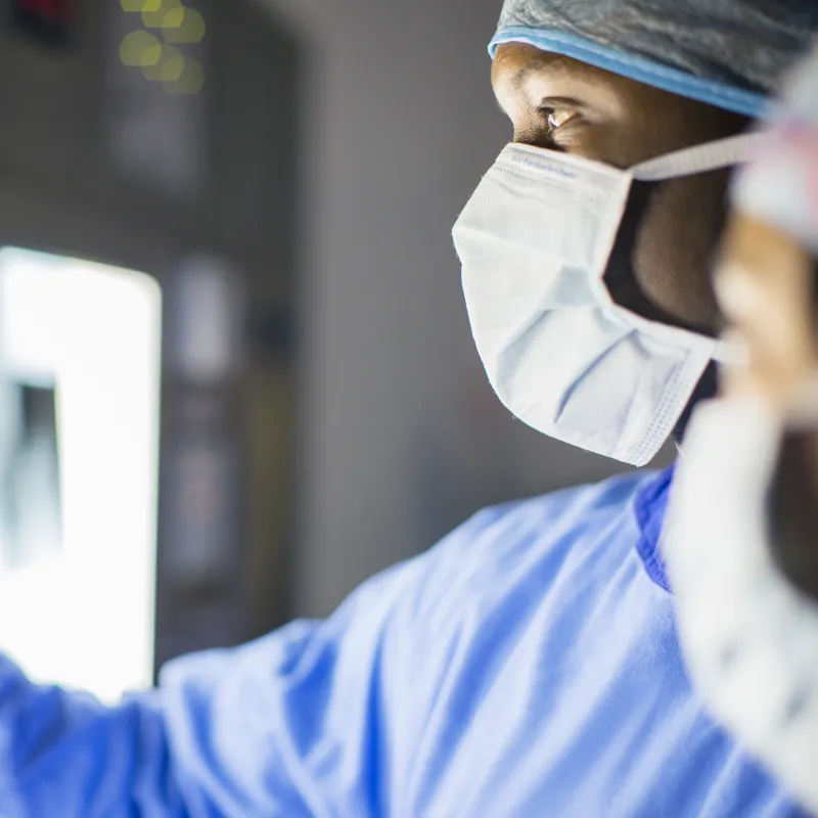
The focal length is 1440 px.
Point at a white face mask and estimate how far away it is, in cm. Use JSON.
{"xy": [573, 304], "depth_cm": 58.8}
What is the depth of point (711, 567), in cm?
41.8
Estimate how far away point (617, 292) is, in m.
0.574
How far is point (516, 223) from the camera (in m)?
0.591
